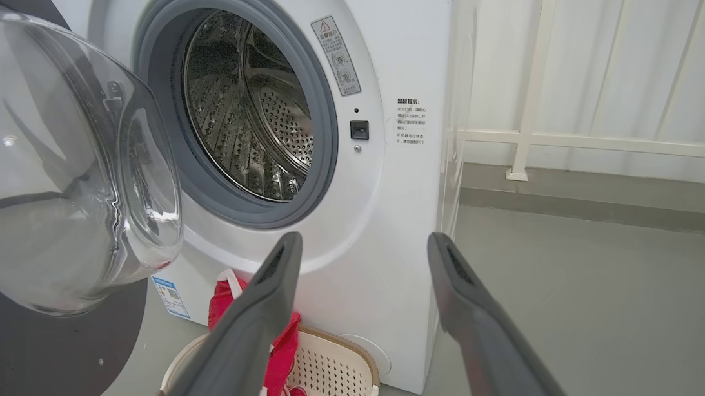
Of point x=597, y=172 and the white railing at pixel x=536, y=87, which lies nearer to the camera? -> Comparing how far point x=597, y=172 and the white railing at pixel x=536, y=87 are from the camera, the nearer is the white railing at pixel x=536, y=87.
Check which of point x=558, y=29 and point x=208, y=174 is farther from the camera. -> Depth comparison of point x=558, y=29 and point x=208, y=174: the farther is point x=558, y=29.
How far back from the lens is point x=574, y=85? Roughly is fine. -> Seen from the camera, point x=574, y=85 lies at a depth of 117 centimetres.
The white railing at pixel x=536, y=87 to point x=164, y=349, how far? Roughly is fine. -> The Euclidean distance from the white railing at pixel x=536, y=87 to point x=164, y=349 measures 133 centimetres.
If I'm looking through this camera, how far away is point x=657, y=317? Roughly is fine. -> From the lens, point x=657, y=317 is about 68 centimetres away.
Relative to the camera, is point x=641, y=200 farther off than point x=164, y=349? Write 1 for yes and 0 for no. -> 1
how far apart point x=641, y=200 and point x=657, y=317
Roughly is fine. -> A string stretched from point x=641, y=200 to point x=657, y=317 would measure 51 centimetres.
